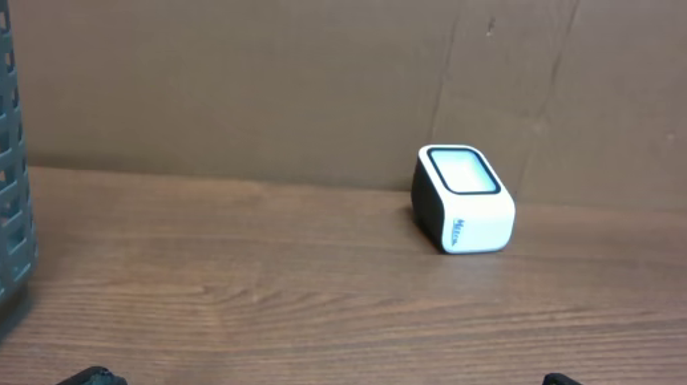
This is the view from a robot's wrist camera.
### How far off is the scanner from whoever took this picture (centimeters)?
47.1

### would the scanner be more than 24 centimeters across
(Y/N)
N

